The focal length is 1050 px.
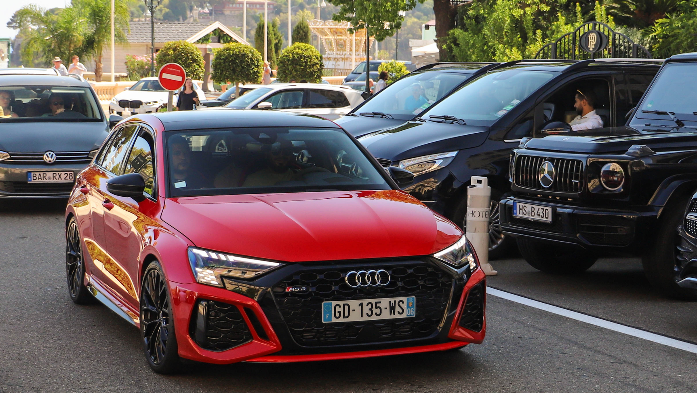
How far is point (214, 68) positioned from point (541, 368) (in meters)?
49.7

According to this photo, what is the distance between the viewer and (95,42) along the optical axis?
6152 centimetres

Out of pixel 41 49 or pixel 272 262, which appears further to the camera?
pixel 41 49

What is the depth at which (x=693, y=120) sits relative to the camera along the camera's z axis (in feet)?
30.2

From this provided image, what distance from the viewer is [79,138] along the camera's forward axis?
44.5 feet

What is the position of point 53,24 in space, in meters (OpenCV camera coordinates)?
(-17.44, -10.17, 61.51)

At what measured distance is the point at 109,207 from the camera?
715cm

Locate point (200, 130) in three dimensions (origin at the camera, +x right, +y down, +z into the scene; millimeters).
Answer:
(-989, -441, 7007)

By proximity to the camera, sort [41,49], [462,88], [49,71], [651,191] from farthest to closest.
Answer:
[41,49] → [49,71] → [462,88] → [651,191]

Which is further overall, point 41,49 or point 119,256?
point 41,49

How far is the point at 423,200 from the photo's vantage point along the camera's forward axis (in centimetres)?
1036

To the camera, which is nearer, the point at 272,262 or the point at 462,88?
the point at 272,262

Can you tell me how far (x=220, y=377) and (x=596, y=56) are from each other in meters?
15.4

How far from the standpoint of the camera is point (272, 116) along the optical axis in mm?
7408

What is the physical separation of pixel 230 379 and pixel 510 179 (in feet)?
13.8

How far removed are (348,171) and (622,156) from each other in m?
2.59

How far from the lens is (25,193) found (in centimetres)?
1306

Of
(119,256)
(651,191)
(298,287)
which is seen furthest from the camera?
(651,191)

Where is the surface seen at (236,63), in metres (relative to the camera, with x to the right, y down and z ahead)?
(-5.74, -6.79, 53.80)

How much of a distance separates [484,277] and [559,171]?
293 centimetres

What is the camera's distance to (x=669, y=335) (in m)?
7.37

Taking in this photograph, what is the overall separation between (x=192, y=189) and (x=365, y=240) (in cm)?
135

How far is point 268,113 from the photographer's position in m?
7.49
